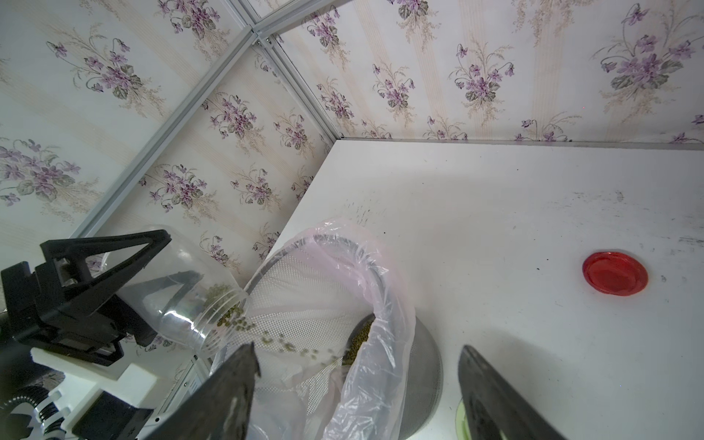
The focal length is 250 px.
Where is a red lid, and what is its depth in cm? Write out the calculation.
Pixel: (614, 272)
Opposite edges: (615, 252), (615, 294)
Apparent size = 294 - 252 = 42 px
Actual size ≈ 5.8 cm
Distance = focal length * actual size / apparent size = 250 * 5.8 / 42 = 34.5 cm
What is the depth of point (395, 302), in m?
0.226
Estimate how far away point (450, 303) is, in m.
0.454
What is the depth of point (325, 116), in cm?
86.8
